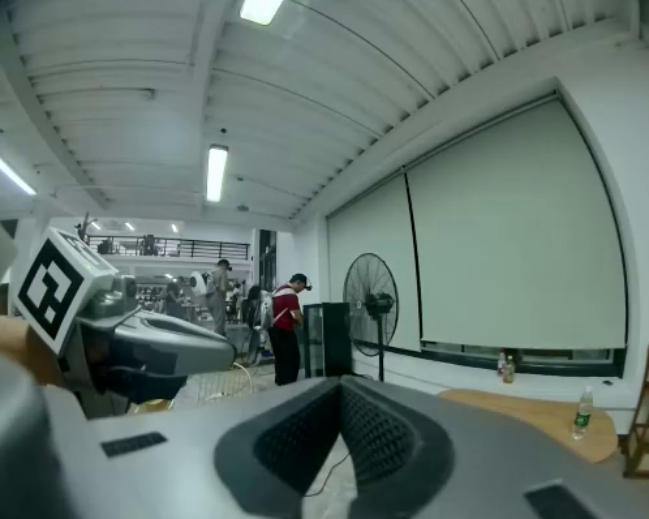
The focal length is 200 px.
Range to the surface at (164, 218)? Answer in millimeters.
Roughly 3192 mm.
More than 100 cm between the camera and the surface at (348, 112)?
Yep.
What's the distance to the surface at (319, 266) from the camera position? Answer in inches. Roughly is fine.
Roughly 134 in.
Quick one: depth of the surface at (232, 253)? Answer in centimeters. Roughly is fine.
Roughly 482 cm.
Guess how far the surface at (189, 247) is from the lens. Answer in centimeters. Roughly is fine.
Roughly 438 cm.
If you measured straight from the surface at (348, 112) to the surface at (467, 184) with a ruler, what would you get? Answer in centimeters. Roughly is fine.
Roughly 138 cm.
